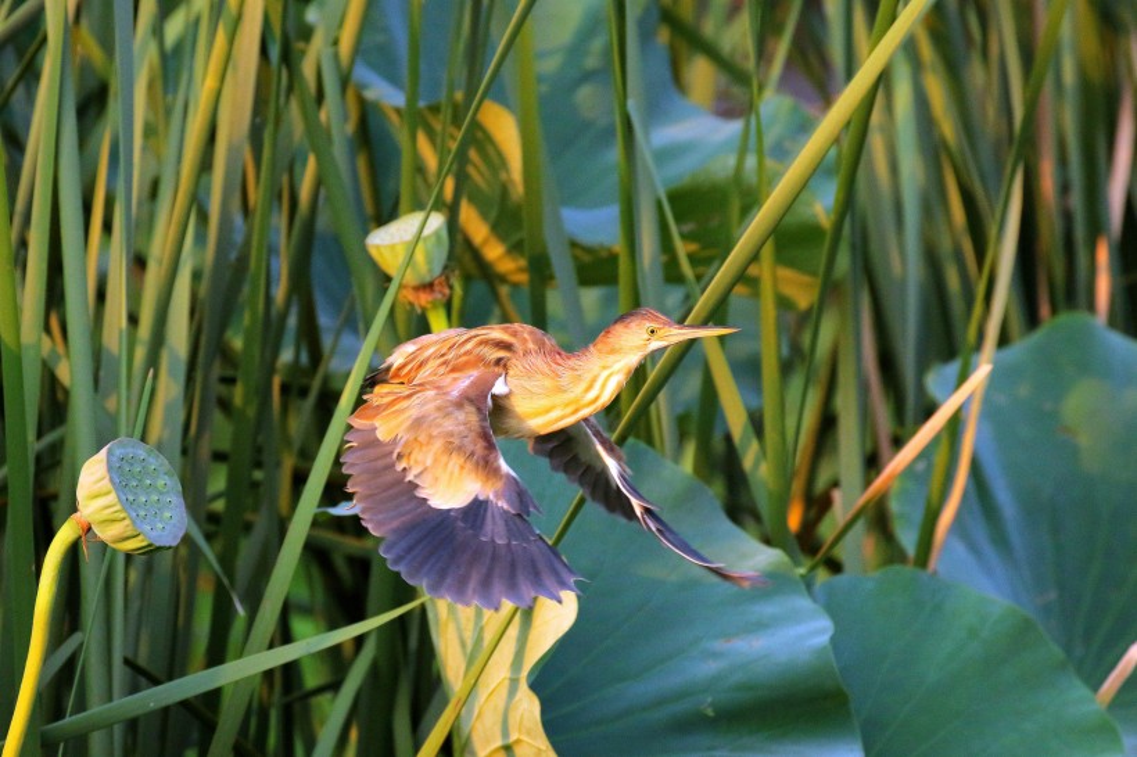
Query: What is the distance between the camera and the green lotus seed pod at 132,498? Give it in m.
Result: 1.37
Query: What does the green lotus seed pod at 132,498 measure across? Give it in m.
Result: 0.08
